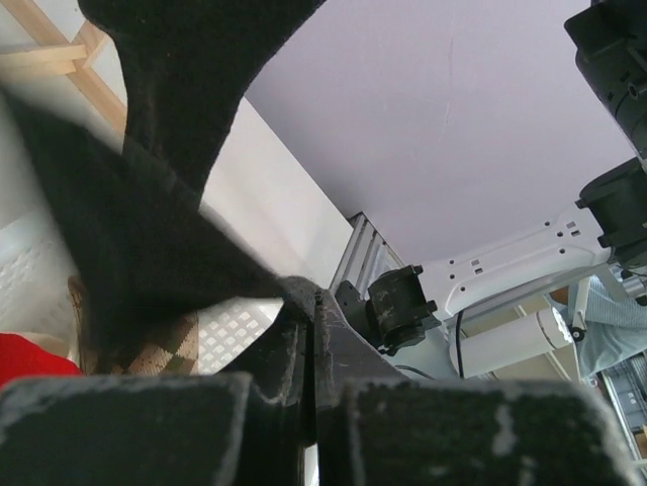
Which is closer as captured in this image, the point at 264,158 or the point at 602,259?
the point at 602,259

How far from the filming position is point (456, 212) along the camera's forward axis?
81.5 centimetres

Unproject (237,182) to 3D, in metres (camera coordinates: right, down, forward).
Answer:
(-0.120, -0.083, 0.599)

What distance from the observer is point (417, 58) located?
695mm

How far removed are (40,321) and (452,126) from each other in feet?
2.135

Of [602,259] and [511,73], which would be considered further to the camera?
[511,73]

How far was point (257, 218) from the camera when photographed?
59.5cm

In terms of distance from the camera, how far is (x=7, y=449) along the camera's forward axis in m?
0.030

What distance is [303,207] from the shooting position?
70.4 cm

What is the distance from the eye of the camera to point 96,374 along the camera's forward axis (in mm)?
289

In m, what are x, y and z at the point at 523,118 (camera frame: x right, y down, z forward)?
(0.323, -0.201, 0.707)

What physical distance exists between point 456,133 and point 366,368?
0.727m

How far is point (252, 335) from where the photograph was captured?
1.234 feet

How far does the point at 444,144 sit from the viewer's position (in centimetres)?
75.5

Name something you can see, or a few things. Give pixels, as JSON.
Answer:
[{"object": "black sock", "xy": [139, 233]}]

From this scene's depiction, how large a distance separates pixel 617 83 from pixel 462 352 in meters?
0.659

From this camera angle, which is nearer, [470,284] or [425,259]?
[470,284]

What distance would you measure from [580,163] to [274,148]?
1.674 ft
